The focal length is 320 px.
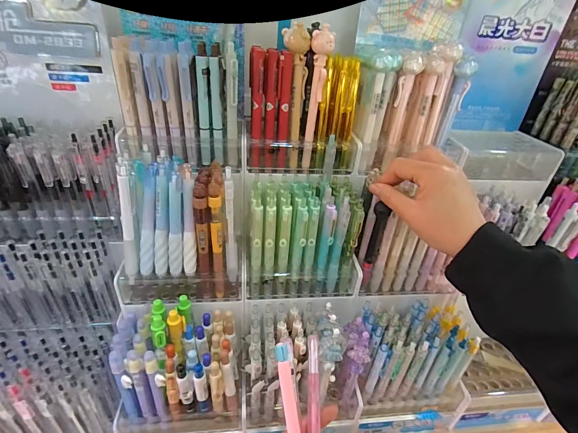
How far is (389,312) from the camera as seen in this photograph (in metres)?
0.396

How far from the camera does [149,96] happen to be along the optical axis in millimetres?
332

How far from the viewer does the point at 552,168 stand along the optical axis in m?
0.430

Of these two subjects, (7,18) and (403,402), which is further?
(403,402)

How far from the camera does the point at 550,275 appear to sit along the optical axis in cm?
25.4

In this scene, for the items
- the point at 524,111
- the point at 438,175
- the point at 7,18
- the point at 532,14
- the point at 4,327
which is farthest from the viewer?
the point at 524,111

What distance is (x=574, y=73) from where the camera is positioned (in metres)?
0.430

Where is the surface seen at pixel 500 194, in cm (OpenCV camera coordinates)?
(26.8, -2.8, 40.0)

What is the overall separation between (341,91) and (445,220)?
0.182 meters

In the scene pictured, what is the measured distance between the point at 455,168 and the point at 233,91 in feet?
0.781

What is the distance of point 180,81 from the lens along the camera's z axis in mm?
332

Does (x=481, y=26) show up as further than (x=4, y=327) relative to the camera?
Yes

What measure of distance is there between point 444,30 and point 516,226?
0.866 ft

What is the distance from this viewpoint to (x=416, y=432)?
1.406 ft

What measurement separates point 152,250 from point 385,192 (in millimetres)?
259

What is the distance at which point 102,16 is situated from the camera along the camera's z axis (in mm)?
338

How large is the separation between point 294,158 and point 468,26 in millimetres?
283

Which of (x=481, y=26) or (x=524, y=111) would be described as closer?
(x=481, y=26)

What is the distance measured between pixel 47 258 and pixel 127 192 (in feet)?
0.348

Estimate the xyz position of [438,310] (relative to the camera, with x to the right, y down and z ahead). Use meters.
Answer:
(0.193, 0.122, 0.409)

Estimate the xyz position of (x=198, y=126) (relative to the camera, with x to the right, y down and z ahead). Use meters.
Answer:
(-0.104, -0.103, 0.364)

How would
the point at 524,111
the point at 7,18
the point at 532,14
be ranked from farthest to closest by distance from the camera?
the point at 524,111 > the point at 532,14 > the point at 7,18

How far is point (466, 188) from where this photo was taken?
0.976ft
